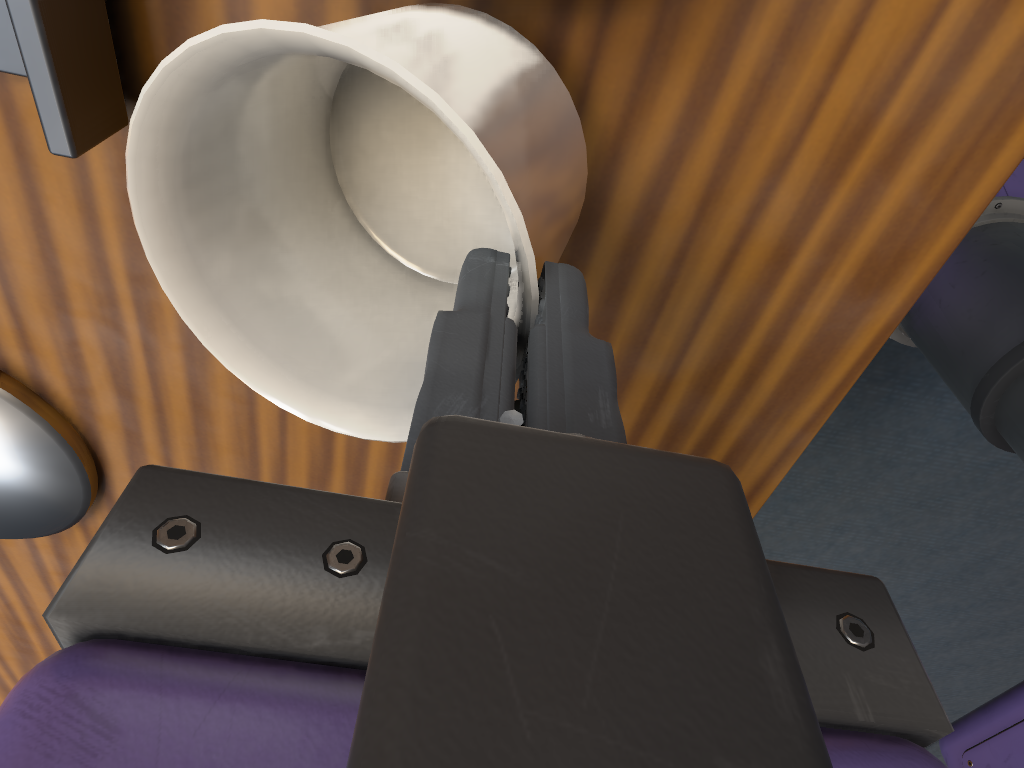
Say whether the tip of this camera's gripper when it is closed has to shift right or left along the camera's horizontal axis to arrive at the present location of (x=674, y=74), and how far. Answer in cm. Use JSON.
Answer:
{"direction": "right", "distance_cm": 6.2}

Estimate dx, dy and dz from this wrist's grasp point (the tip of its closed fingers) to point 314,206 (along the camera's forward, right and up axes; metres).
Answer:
(0.061, -0.071, 0.042)

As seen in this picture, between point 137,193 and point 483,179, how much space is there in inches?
4.22

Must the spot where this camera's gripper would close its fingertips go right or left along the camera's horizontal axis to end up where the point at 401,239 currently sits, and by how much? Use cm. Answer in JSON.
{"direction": "left", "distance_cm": 4.4}

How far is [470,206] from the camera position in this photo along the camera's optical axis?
22.3 centimetres

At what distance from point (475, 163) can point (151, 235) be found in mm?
104

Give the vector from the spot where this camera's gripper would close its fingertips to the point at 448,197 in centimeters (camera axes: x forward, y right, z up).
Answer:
(6.6, -2.4, 4.7)

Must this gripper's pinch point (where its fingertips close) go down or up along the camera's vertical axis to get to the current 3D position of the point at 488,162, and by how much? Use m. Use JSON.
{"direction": "up", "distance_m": 0.023}

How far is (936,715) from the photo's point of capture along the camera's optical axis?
68 millimetres

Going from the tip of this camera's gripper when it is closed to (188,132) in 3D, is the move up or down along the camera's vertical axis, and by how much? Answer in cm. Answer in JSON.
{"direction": "up", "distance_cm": 4.1}

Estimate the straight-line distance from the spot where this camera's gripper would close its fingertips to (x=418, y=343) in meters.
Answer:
0.063

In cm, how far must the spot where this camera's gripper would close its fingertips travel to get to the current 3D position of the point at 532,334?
3.2

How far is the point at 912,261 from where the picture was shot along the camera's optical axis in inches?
11.22

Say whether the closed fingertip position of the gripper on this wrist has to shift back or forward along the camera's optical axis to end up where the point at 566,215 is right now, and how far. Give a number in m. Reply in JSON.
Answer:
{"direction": "forward", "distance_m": 0.020}

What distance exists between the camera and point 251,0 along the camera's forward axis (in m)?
0.225

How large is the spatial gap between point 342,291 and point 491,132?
0.102 metres

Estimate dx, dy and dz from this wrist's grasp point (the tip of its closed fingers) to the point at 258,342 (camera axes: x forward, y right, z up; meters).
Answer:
(0.027, -0.077, -0.008)

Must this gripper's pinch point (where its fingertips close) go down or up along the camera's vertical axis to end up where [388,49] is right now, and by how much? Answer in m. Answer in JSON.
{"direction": "up", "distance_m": 0.050}

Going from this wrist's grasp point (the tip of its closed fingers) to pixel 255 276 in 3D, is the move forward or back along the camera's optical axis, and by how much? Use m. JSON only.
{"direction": "forward", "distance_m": 0.033}

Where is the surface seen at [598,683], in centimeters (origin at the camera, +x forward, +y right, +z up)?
(4.0, 0.6, -2.0)
